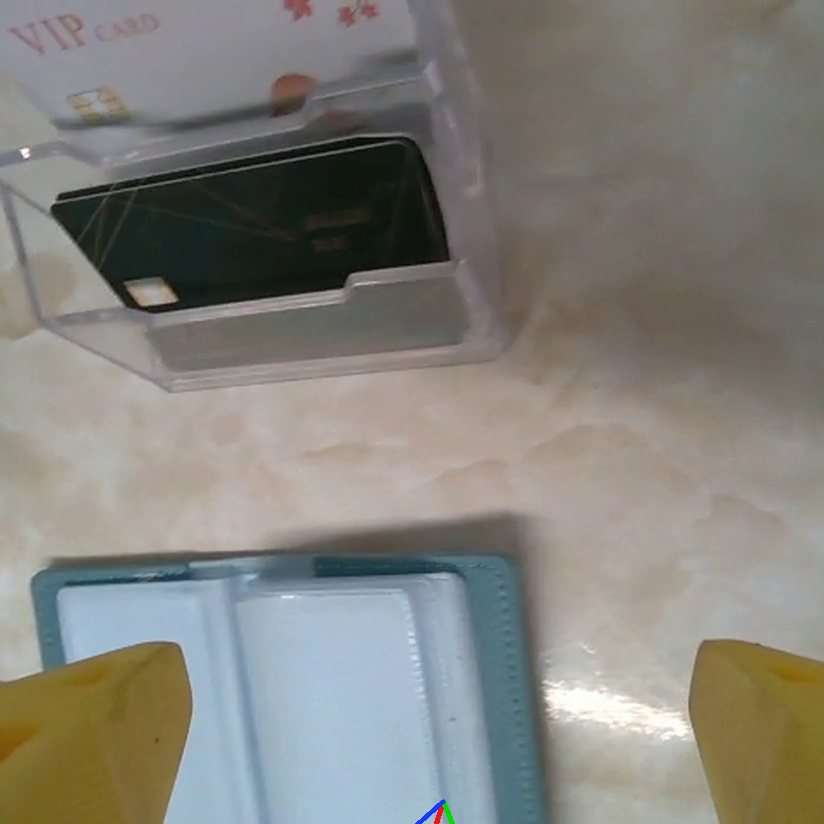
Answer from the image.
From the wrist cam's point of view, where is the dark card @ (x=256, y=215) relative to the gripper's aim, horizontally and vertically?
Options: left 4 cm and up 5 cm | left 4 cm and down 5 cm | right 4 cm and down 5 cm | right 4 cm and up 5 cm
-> left 4 cm and up 5 cm
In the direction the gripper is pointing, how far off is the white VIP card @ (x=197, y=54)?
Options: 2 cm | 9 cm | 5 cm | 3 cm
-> 9 cm
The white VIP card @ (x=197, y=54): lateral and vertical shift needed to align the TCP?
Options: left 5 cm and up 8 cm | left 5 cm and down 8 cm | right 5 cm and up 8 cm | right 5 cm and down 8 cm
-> left 5 cm and up 8 cm
